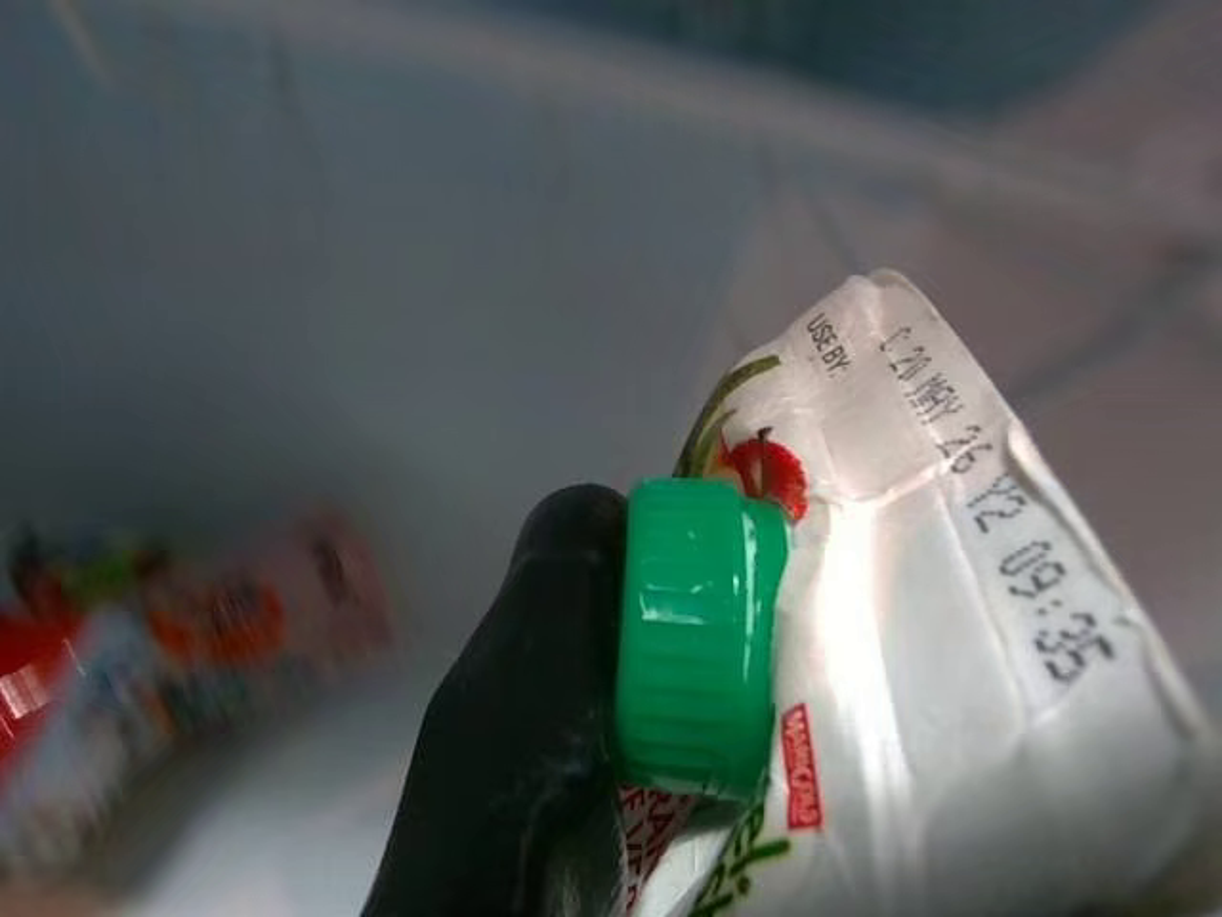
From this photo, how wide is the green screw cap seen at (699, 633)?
Maybe 0.5 inches.
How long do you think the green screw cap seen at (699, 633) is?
It's about 1.1 inches long.
